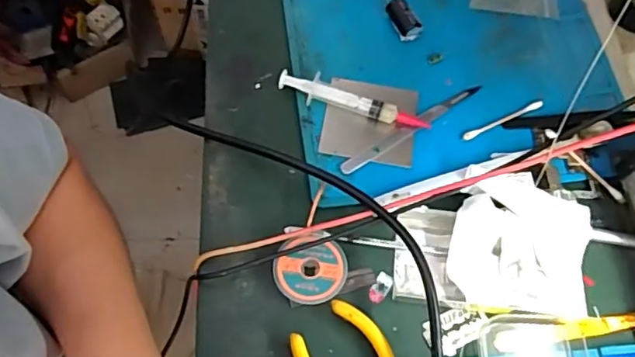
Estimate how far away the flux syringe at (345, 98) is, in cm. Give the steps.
Endpoints: (278, 78), (429, 127)
True span ≈ 11.7 cm
Span in the image = √((429 - 278)² + (127 - 78)²) = 159 px
Focal length ≈ 570 px
Depth = focal length × true span / span in the image = 570 × 11.7 / 159 = 41.9 cm
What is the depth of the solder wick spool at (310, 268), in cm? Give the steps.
Endpoints: (272, 268), (347, 268)
True span ≈ 4.9 cm
Span in the image = 347 - 272 = 75 px
Depth = focal length × true span / span in the image = 570 × 4.9 / 75 = 37.2 cm
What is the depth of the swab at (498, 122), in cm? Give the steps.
Endpoints: (461, 138), (543, 102)
True span ≈ 6.7 cm
Span in the image = √((543 - 461)² + (138 - 102)²) = 90 px
Depth = focal length × true span / span in the image = 570 × 6.7 / 90 = 42.4 cm
